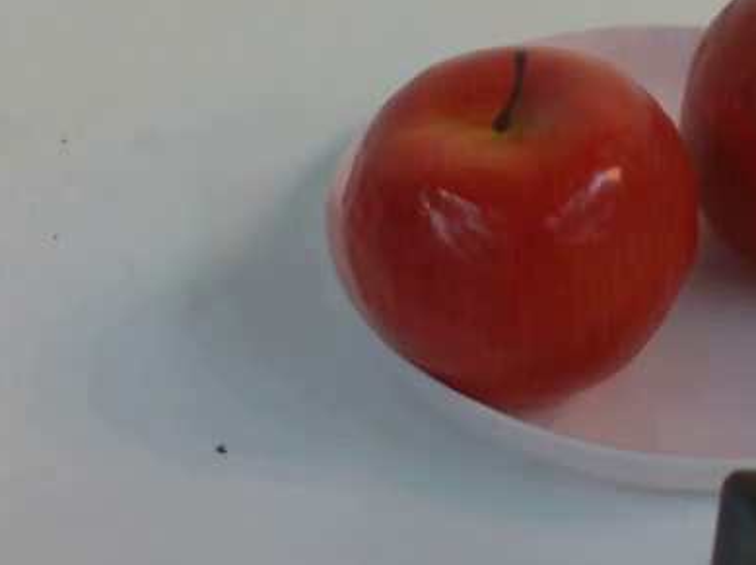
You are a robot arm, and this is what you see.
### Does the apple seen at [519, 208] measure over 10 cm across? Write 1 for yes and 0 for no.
0

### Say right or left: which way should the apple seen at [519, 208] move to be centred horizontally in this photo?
left

